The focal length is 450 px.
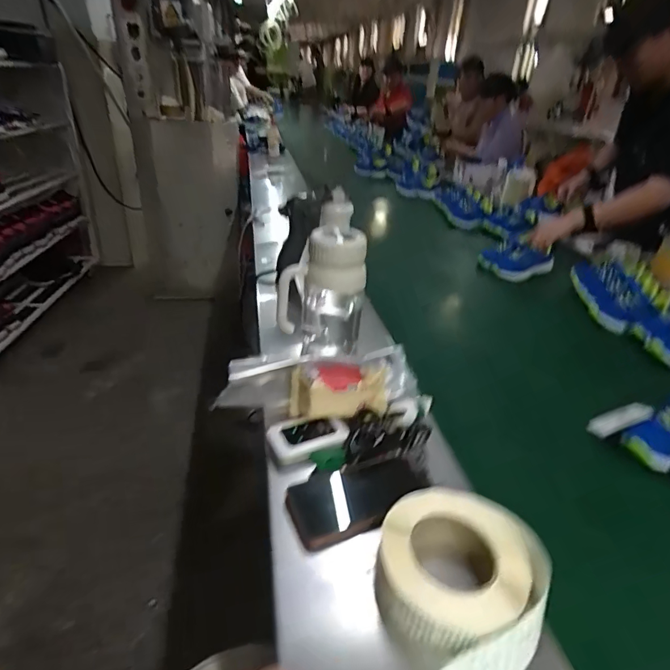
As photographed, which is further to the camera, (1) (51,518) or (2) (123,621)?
(1) (51,518)

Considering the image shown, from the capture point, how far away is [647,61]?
1301 millimetres

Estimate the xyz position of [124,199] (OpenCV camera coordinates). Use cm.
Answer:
(-112.8, -72.4, 239.3)

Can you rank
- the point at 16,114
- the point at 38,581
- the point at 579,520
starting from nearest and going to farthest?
the point at 579,520 < the point at 38,581 < the point at 16,114

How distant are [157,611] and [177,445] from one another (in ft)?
2.185

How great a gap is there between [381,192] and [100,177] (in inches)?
55.75

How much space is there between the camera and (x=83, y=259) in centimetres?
229.1

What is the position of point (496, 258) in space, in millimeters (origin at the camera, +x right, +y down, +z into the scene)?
(466, -220, 1289)

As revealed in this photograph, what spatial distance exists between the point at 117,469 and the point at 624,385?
1.549 meters

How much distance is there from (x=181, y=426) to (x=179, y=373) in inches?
8.82

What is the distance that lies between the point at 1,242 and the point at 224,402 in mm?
1550

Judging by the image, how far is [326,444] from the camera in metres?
0.571

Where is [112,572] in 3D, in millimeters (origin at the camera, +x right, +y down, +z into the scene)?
(-577, 617, 1158)

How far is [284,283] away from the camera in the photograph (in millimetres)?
716

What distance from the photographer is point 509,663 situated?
0.364 m

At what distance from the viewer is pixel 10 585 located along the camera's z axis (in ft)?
3.627

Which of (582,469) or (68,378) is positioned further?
(68,378)

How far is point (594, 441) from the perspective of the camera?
1021 mm

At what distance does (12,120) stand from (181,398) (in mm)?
1183

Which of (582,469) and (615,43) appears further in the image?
(615,43)

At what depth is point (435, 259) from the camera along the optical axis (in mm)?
1842

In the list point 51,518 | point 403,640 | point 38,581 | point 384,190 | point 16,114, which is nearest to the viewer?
point 403,640

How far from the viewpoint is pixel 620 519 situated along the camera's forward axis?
1000 millimetres
